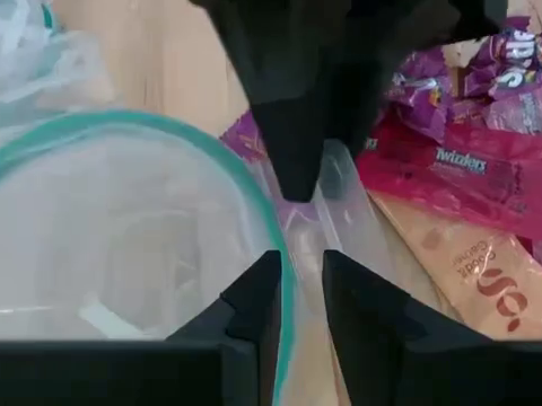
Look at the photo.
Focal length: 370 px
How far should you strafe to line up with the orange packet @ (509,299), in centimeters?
11.7 to the right
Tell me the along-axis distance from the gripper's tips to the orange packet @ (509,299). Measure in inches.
2.7
